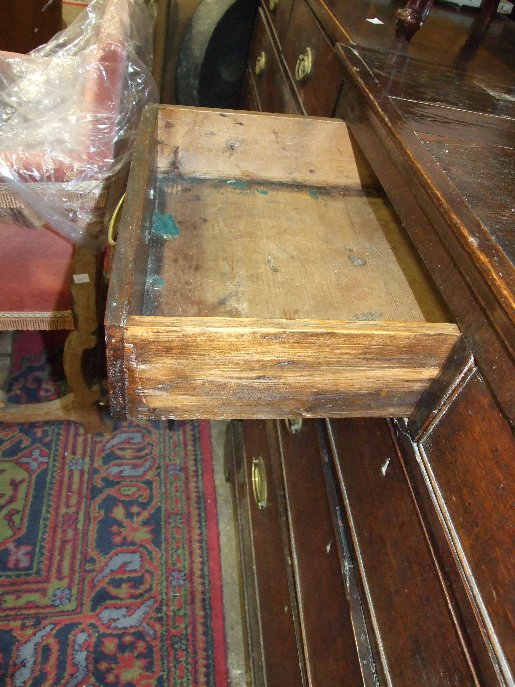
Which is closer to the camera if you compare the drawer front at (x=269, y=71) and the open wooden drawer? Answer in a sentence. Comparing the drawer front at (x=269, y=71) and the open wooden drawer, the smaller distance from the camera belongs to the open wooden drawer.
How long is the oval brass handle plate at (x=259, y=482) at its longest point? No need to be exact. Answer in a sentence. Taking its longest dimension, the oval brass handle plate at (x=259, y=482) measures about 8 cm.
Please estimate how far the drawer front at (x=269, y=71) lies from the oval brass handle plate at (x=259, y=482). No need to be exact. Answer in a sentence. A string stretched from the drawer front at (x=269, y=71) to the oval brass handle plate at (x=259, y=482) would measure 79 cm.
